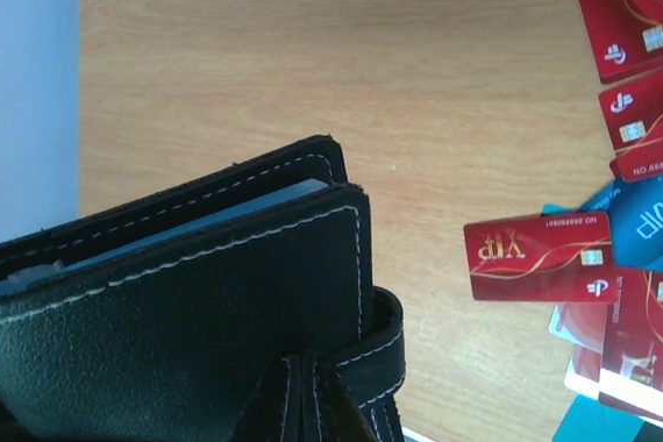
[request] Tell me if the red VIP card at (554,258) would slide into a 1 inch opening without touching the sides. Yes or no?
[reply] no
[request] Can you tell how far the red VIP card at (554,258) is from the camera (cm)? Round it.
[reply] 28 centimeters
